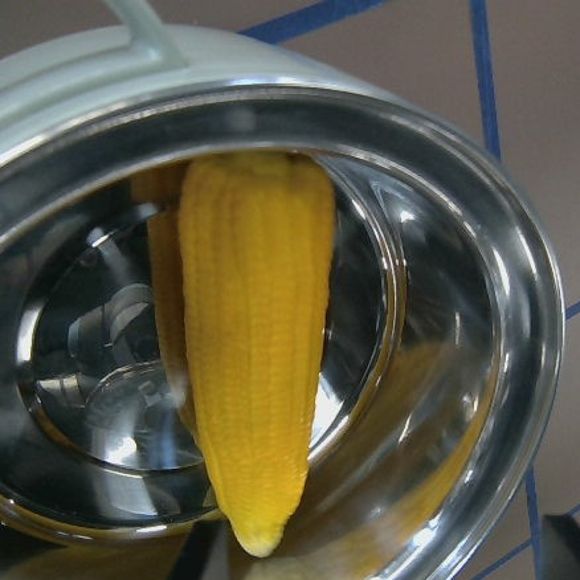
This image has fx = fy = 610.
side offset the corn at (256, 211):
left: 3.7 centimeters
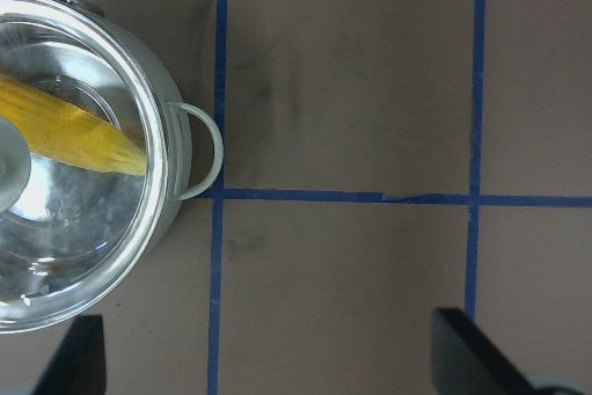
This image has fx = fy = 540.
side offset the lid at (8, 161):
left: 14.6 centimeters
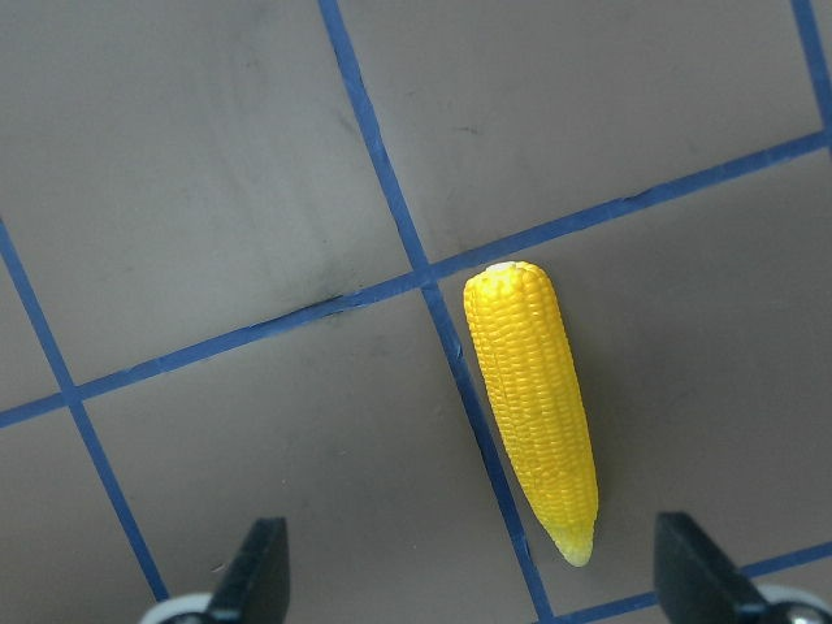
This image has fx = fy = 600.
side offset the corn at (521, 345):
right: 4.1 centimeters
